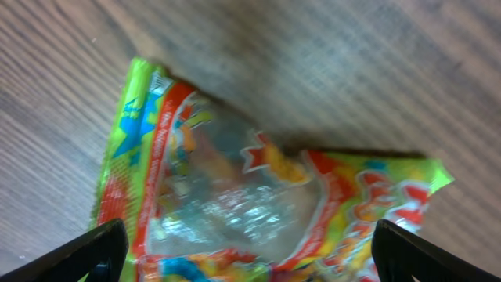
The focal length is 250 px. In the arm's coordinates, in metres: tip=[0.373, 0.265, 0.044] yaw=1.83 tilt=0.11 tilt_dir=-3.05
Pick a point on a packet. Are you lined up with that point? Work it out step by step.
Packet: pixel (239, 212)
Where the gripper would land: (246, 188)
Offset right in the image: about -0.003 m
Offset up in the image: about -0.013 m
Image right, in the arm's axes = (cos(yaw), sin(yaw)) = (cos(1.83), sin(1.83)) = (-0.256, 0.967)
Image up, in the arm's axes = (-sin(yaw), cos(yaw)) = (-0.967, -0.256)
Move = offset right * image right + offset up * image up = -0.003 * (-0.256, 0.967) + (-0.013) * (-0.967, -0.256) = (0.013, 0.000) m
Goal = tip + move = (0.373, 0.265) + (0.013, 0.000) = (0.386, 0.265) m
Length of the move = sqrt(0.013^2 + 0.000^2) = 0.013 m
Lined up (within 0.02 m)? 0.013 < 0.02, so yes
